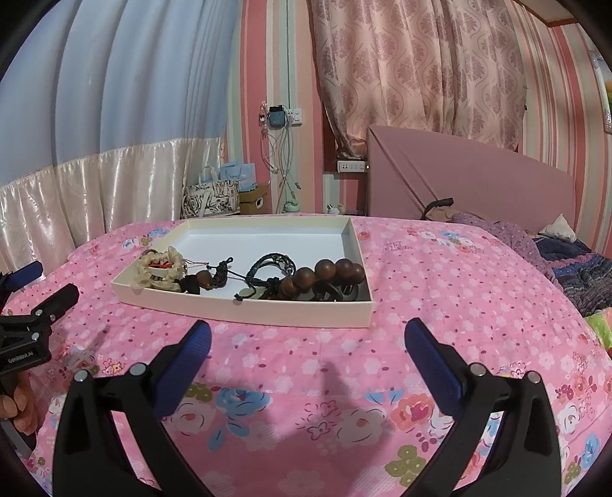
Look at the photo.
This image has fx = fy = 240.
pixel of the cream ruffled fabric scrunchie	(161, 273)
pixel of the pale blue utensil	no pale blue utensil in this image
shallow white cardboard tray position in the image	(245, 306)
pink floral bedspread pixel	(440, 291)
